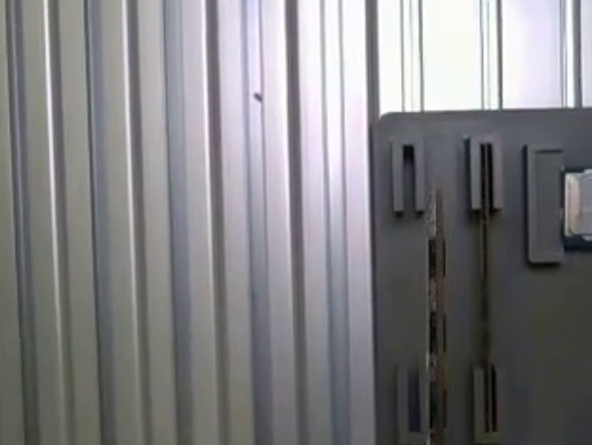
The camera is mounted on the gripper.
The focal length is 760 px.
1. Between the point at (257,80) and the point at (115,379), how far is it (metres)? Tell me briefly.
Close to 0.166 meters.
2. Between the point at (179,109) and the point at (33,16), how far is it (metres)? Tell me briefly.
Close to 0.086 meters.
3. Between the point at (461,295) and the point at (132,113), how far is it (metres)? Tell me briefly.
Close to 0.186 meters.
4. Does the point at (33,16) sit beyond the 0.9 meters mark from the camera? Reply YES or NO.
NO
5. depth of the point at (461,295)
(Unit: metres) Tell me briefly.
I'd say 0.356 meters.
6. Is the separation between the point at (495,19) and the camera under 0.61 meters? Reply YES or NO.
YES
7. What is the depth value of the point at (132,113) (metres)? Tell me briefly.
I'd say 0.389 meters.
8. What's the camera depth reading for the point at (257,80) (metres)? Tell me briefly.
Around 0.382 meters.
